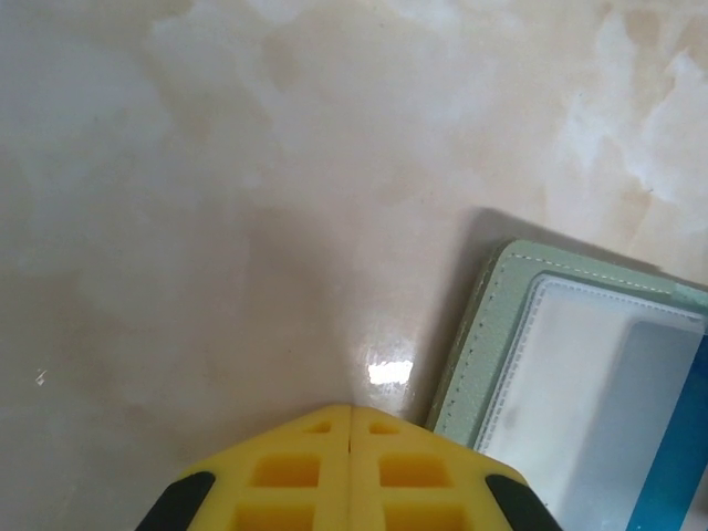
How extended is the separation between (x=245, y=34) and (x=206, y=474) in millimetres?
68

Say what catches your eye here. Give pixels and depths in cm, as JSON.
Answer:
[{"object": "table", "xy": [221, 166], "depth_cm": 7.3}]

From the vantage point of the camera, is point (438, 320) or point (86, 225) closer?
point (86, 225)

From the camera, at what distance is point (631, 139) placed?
0.10 m

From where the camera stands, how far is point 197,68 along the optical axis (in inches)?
2.68

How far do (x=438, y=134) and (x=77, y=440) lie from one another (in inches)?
3.41

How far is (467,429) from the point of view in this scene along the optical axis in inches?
3.88

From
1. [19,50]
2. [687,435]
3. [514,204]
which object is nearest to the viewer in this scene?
[19,50]

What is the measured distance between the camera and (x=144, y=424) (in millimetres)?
80

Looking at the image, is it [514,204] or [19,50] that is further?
[514,204]

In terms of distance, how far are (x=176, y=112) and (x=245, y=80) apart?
0.01 meters

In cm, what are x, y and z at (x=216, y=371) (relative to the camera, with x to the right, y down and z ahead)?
(-2.4, 1.9, 8.1)

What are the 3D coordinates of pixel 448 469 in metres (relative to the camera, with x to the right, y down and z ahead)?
(0.016, 0.031, 0.067)

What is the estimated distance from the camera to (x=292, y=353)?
85mm

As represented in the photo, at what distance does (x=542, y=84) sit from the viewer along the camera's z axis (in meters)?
0.09

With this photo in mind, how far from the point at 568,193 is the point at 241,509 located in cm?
8.8

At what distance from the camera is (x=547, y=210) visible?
0.312 feet

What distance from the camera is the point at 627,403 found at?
0.376ft
